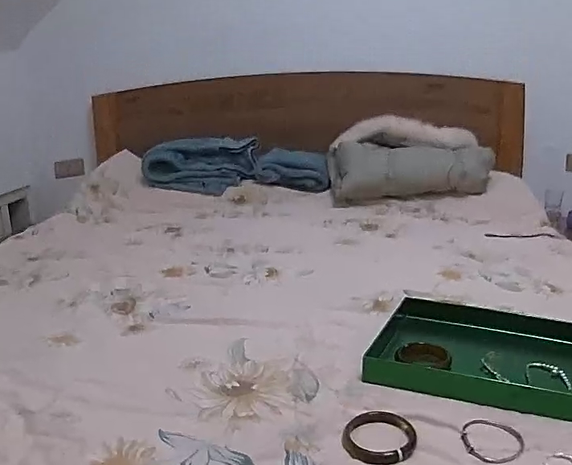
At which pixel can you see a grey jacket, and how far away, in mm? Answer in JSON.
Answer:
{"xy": [407, 164], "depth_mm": 1586}

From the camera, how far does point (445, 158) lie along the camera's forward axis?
1.589 m

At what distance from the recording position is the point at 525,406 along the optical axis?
0.491m

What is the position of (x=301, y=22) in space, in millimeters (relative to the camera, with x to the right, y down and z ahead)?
(64, -916, 2011)

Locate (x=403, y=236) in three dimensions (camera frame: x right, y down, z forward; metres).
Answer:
(0.307, 0.003, 1.279)

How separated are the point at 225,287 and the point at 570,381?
0.615m

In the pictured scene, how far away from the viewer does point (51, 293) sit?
96.0 cm

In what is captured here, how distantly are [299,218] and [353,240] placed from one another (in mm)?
283

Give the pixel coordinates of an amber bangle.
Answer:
(425, 355)

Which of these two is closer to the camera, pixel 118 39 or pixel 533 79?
pixel 533 79

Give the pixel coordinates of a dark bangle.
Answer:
(378,454)

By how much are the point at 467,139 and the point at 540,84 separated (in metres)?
0.618

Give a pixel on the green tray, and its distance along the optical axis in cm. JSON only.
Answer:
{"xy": [480, 386], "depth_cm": 51.3}

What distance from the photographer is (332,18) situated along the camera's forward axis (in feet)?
6.528

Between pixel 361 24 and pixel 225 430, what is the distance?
190.1 cm

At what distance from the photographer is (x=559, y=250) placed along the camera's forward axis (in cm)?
116.4

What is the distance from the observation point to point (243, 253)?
1149mm

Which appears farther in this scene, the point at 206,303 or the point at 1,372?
the point at 206,303

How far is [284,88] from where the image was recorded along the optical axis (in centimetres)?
204.4

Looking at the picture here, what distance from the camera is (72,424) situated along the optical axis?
497 mm

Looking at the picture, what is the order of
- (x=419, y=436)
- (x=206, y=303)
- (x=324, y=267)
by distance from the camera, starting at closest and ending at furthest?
(x=419, y=436) → (x=206, y=303) → (x=324, y=267)
